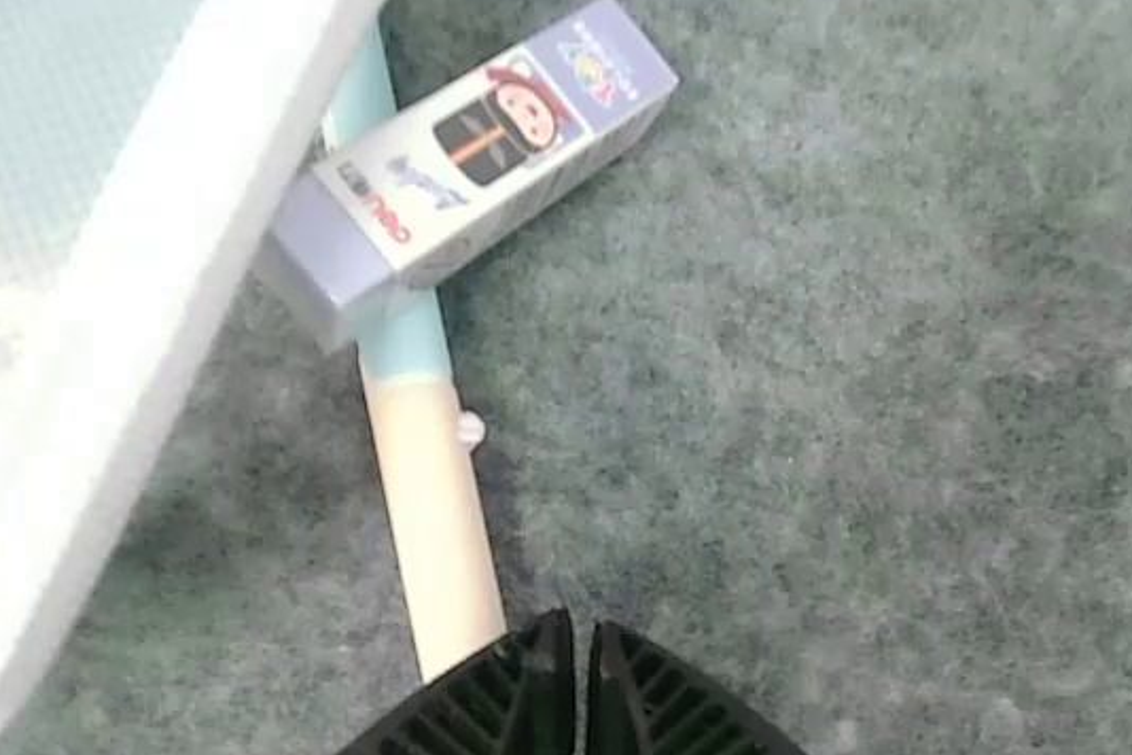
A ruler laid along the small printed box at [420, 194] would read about 6 cm.
